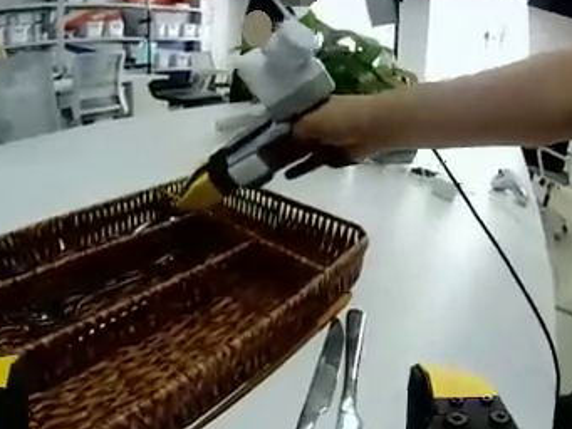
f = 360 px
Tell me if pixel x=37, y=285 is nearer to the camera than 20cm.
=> no
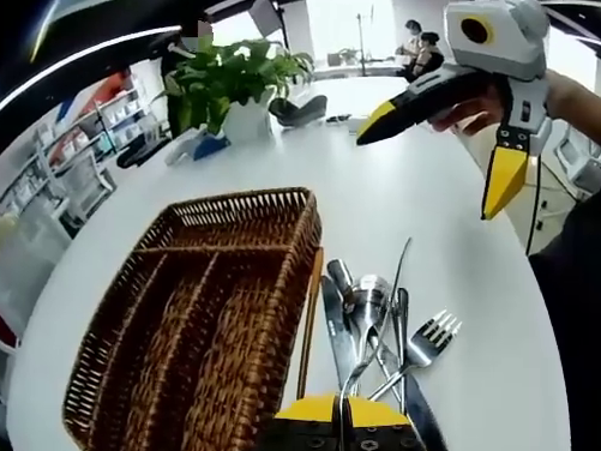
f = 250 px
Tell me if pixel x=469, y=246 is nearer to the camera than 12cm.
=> no
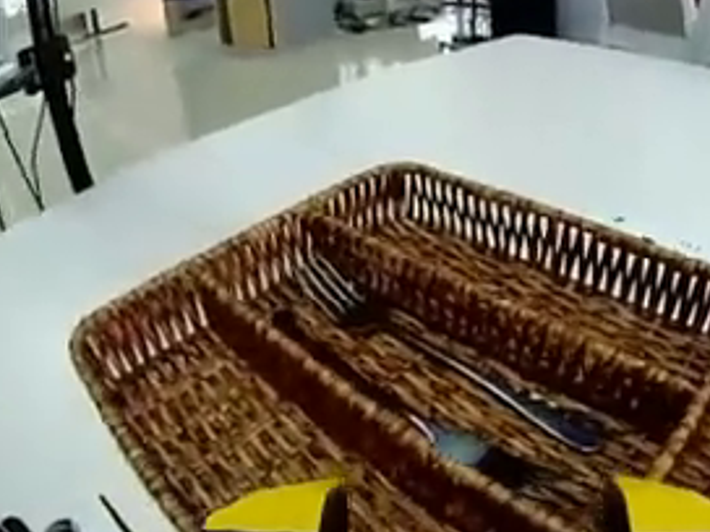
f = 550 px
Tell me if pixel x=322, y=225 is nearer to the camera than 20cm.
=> no
